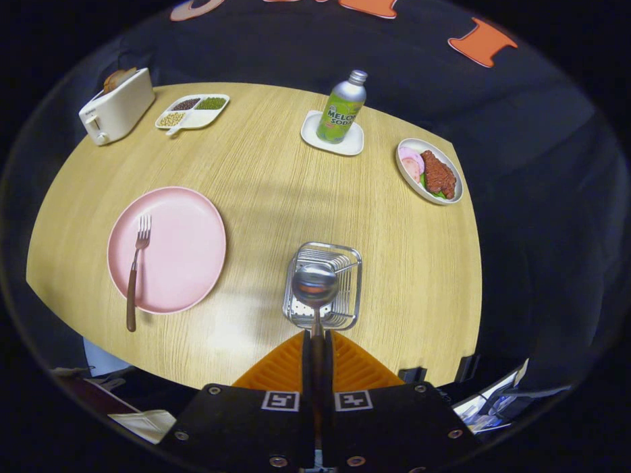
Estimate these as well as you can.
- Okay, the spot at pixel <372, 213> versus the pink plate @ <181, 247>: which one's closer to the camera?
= pink plate @ <181, 247>
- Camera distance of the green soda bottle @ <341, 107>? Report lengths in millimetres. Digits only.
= 315
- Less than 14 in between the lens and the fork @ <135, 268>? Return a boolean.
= True
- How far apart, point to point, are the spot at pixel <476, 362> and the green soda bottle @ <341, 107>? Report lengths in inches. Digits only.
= 24.9
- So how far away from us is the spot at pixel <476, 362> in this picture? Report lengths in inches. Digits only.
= 11.6
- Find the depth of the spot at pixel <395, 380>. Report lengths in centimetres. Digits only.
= 7.3
